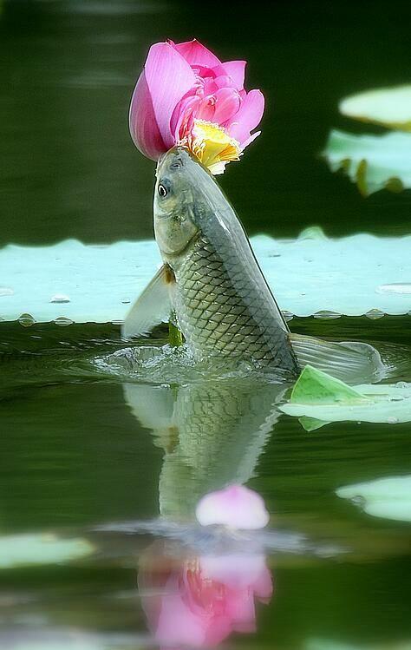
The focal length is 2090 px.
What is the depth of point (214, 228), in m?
2.344
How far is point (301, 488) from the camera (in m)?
1.957
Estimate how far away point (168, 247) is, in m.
2.339
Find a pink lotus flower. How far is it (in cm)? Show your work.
Position in the image: (193, 105)
Edge pixels: (138, 81), (257, 134)
Apparent size = √((257 − 138)² + (134 − 81)²) = 130 px
Actual size ≈ 14.5 cm
Distance from the camera = focal length × actual size ÷ apparent size = 2090 × 14.5 ÷ 130 = 233.1 cm
